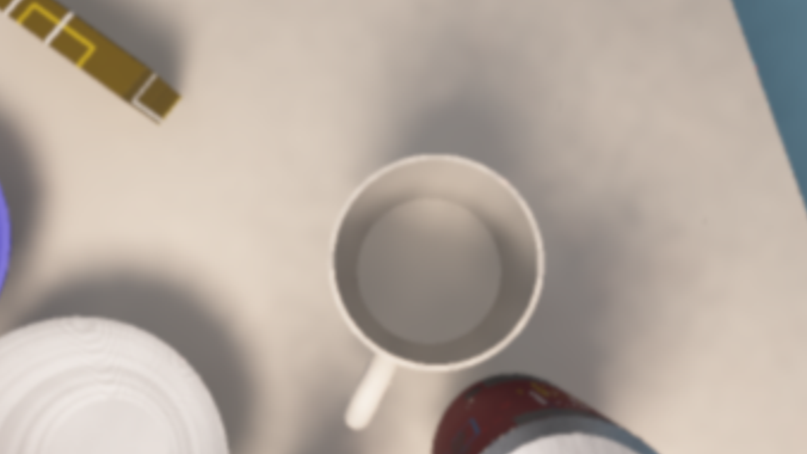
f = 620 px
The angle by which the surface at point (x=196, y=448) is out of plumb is 47 degrees.
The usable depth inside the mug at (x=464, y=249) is 83 mm.
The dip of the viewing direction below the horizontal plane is 84 degrees.
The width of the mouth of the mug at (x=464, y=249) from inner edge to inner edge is 69 mm.
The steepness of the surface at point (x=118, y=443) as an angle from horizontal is 0 degrees.
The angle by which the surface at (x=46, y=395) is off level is 42 degrees.
